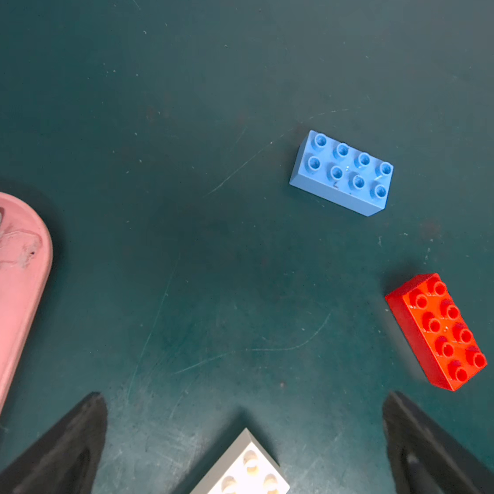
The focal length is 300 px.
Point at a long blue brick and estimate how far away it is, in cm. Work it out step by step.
Pixel: (337, 172)
Opposite edges: (298, 155), (387, 192)
Size in pixels = sqrt((387 - 298)**2 + (192 - 155)**2) = 96 px
Actual size ~ 6.4 cm
Distance = focal length * actual size / size in pixels = 300 * 6.4 / 96 = 20.0 cm
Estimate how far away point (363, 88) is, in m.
0.231
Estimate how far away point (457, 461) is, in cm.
6.7
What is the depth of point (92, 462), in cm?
8.8
